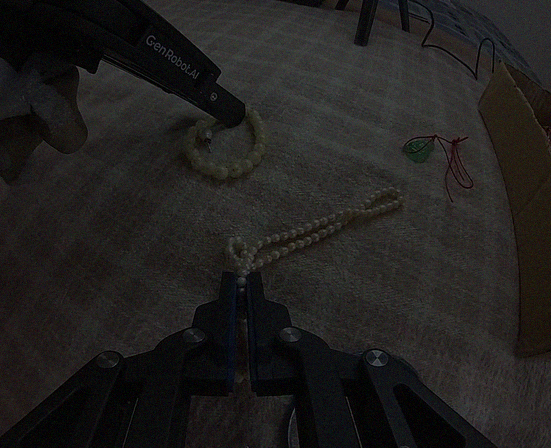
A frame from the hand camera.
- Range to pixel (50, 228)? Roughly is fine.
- The camera is 13cm from pixel (50, 228).
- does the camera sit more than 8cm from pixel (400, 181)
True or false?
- True
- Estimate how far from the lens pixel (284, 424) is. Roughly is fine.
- Close to 9cm.
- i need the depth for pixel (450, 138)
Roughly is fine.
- The camera is 19cm from pixel (450, 138).
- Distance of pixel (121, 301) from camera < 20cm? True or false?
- True
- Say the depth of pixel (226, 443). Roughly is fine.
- Pixel (226, 443) sits about 9cm away.
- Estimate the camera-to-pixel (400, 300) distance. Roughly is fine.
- Approximately 12cm.
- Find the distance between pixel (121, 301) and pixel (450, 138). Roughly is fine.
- My estimate is 25cm.
